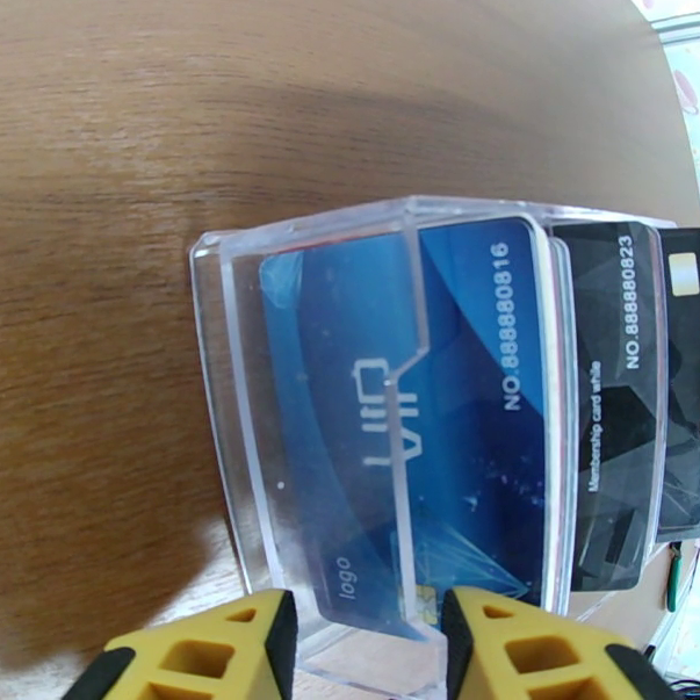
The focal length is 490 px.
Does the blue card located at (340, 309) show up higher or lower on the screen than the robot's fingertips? The blue card located at (340, 309) is higher in the picture.
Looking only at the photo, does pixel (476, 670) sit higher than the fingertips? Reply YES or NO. NO.
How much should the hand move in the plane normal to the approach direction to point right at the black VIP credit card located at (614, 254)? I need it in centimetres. It's 4.3 cm right and 6.3 cm up in the gripper's frame.
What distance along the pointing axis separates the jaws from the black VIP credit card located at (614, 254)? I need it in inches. It's 1.0 in.
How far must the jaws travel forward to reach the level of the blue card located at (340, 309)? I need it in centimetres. About 1.9 cm along the axis.
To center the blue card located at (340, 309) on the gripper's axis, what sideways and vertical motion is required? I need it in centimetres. To line the gripper up with the blue card located at (340, 309) in its own frame, it should move 0.8 cm left and 5.4 cm up.
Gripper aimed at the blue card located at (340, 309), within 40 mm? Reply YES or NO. NO
